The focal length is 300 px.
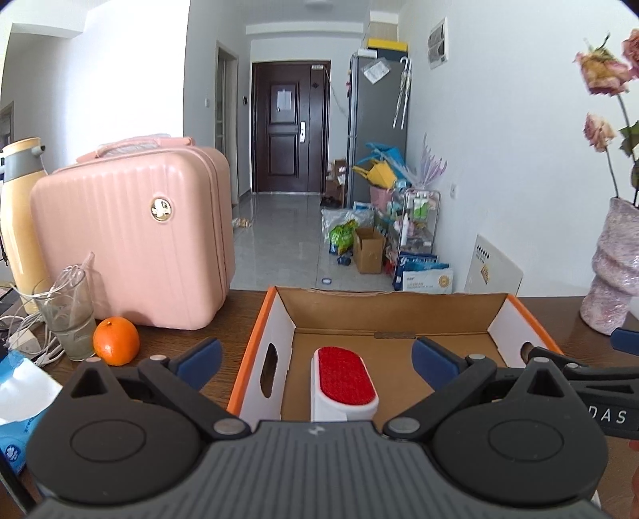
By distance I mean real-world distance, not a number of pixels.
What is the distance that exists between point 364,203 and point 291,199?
1.70m

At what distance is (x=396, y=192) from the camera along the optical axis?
6.537ft

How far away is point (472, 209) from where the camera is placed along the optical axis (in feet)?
4.54

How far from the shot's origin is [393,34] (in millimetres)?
2572

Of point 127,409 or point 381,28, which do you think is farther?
point 381,28

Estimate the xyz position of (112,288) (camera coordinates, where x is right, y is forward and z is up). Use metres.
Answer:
(-0.275, 0.332, -0.030)

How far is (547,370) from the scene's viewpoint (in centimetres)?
7.1

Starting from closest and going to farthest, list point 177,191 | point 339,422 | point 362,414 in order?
point 339,422 → point 362,414 → point 177,191

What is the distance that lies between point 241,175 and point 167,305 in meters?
3.97

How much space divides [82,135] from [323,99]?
324.2 centimetres

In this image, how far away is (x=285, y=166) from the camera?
4372mm

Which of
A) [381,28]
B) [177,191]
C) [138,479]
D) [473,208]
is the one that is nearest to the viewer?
[138,479]

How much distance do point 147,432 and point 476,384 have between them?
88 mm

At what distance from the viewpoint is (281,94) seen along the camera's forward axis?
12.719 ft

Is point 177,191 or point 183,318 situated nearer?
point 177,191

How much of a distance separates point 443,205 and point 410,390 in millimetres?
1709

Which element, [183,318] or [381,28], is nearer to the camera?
[183,318]

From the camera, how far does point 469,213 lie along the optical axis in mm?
1413

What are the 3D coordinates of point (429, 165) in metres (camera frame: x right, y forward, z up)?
(0.818, 2.004, 0.744)

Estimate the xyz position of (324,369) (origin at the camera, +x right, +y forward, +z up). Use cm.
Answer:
(0.6, 25.9, -9.3)

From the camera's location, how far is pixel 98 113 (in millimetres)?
1998

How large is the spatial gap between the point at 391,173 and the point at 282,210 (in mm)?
1748

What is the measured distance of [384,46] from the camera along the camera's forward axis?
7.538 feet
